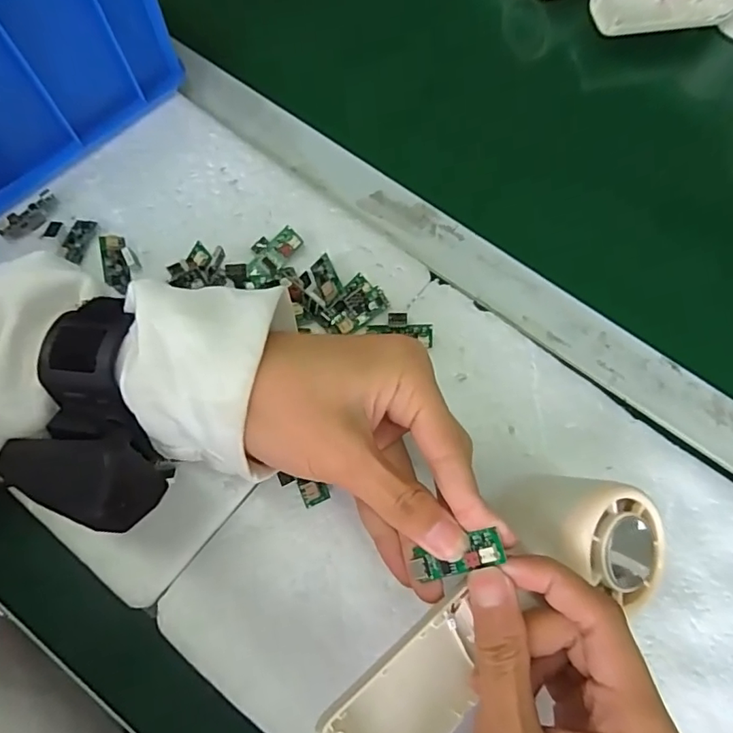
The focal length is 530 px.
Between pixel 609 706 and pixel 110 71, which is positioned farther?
pixel 110 71

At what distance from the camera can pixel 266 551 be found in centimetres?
27.5

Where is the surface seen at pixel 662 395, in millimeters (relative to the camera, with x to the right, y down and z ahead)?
(180, 18, 318)

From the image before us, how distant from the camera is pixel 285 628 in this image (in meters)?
0.263

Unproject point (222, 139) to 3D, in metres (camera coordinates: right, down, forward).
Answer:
(-0.097, -0.153, 0.360)

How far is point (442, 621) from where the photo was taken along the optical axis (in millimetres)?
202

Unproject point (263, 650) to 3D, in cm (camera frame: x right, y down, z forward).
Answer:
(-5.2, 14.2, 25.9)

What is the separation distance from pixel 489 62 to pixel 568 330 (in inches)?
12.84

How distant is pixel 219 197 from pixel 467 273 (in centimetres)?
16.9

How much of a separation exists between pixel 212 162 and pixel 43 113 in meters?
0.098

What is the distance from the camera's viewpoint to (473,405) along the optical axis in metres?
0.303

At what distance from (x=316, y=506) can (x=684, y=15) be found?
44.8 centimetres

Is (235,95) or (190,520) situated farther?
(235,95)

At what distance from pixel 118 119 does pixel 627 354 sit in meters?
0.364

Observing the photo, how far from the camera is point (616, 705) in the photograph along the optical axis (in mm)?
174

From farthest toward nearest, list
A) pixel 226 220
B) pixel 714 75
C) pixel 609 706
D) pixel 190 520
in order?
1. pixel 714 75
2. pixel 226 220
3. pixel 190 520
4. pixel 609 706

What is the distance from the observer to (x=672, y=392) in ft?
1.044

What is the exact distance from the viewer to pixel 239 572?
272 mm

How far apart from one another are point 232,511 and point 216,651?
2.68 inches

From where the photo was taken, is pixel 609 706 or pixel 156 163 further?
pixel 156 163

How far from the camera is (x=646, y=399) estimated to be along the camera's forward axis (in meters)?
0.317

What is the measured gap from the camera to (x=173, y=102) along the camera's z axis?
0.367 metres

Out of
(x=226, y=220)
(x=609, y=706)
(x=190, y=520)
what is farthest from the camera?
(x=226, y=220)
